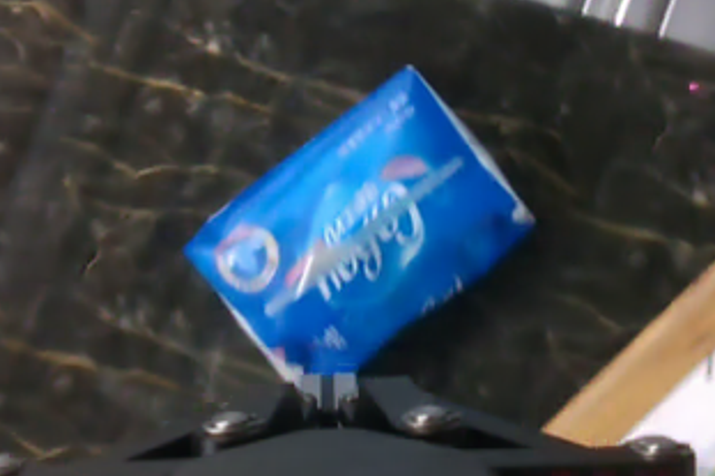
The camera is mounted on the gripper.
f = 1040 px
**Question:** Quick question, how long is the blue packet seen at x=382, y=217? (in centimetres) No need to be exact.
**Answer:** 14

**Question:** How wide do my fingers need to spread to hold the blue packet seen at x=382, y=217? (in centimetres) No need to be exact.
**Answer:** 9

